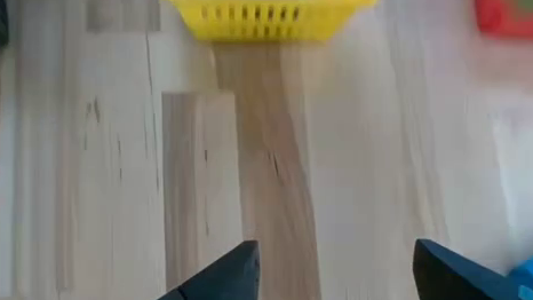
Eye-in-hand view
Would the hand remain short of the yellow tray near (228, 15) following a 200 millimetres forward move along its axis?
No

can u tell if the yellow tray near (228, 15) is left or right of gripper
Looks like left.

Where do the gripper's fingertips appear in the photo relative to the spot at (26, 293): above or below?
The gripper's fingertips appear above the spot at (26, 293) in the photo.

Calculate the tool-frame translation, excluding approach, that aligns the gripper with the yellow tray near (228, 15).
Move the gripper 54 millimetres left and 75 millimetres up.

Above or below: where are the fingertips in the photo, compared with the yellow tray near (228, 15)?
The fingertips appear below the yellow tray near (228, 15) in the photo.

